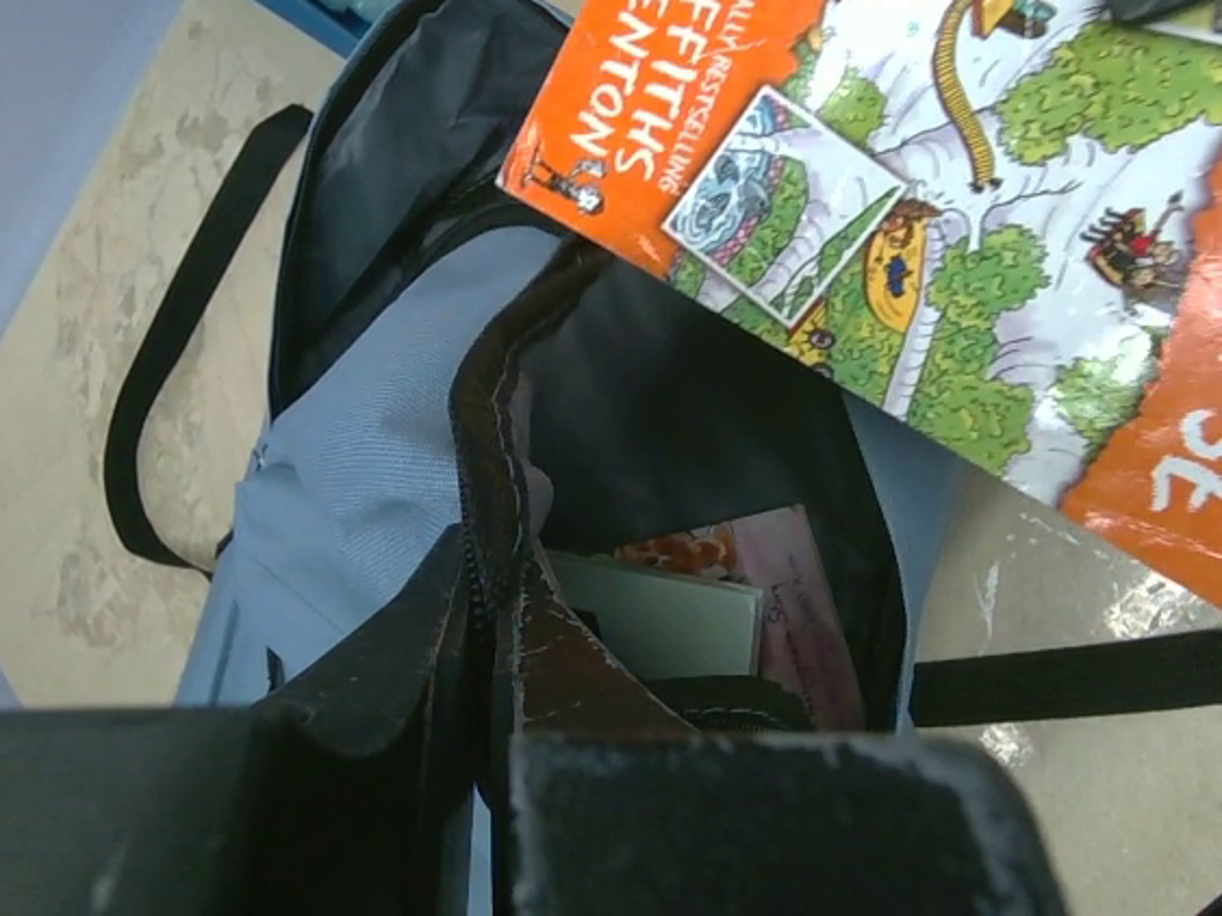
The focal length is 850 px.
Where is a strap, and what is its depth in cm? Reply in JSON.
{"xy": [1170, 671], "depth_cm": 30.8}
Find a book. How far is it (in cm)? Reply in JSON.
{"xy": [847, 103], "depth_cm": 17.4}
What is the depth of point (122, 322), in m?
0.565
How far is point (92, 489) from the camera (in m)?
0.569
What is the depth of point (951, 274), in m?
0.168
